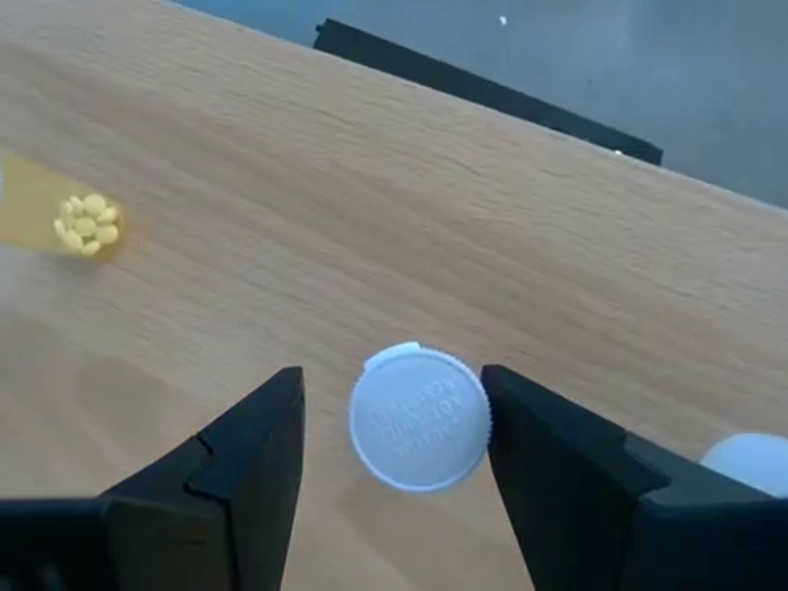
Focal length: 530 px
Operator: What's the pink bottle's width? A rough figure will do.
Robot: 26 mm
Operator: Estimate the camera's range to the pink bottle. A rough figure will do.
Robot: 96 mm
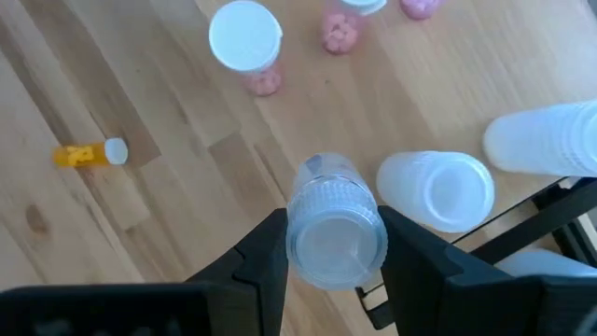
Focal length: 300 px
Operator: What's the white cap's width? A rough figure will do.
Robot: 29 mm
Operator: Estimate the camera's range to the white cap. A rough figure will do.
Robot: 85 mm
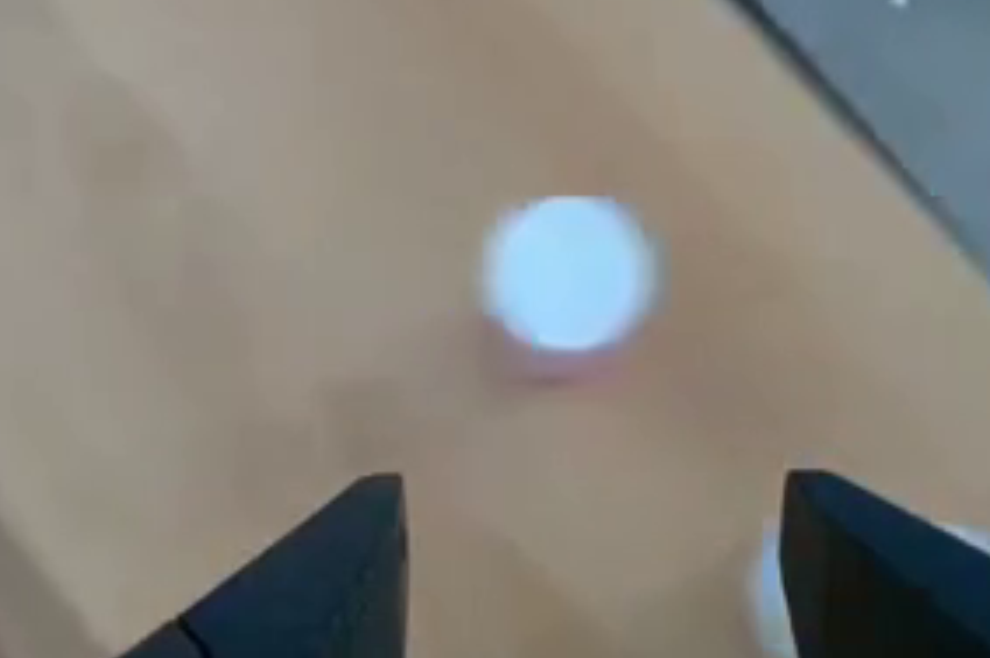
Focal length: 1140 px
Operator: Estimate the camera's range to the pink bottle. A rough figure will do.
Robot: 186 mm
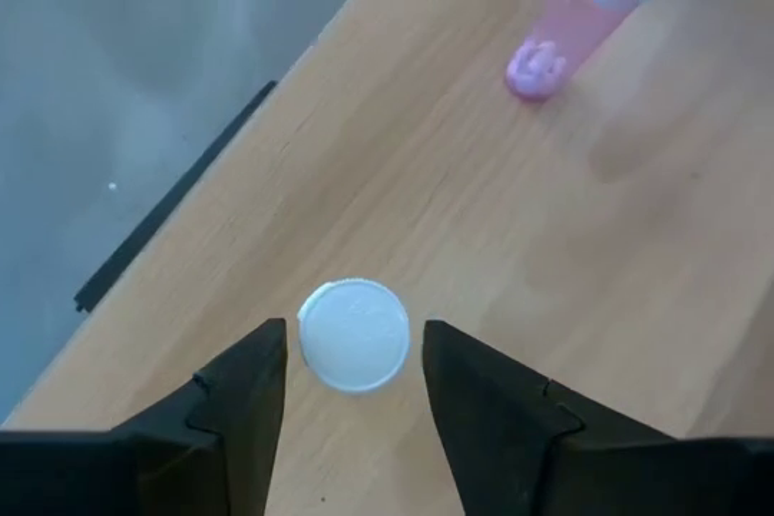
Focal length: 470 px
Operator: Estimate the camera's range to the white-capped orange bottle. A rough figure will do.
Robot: 106 mm
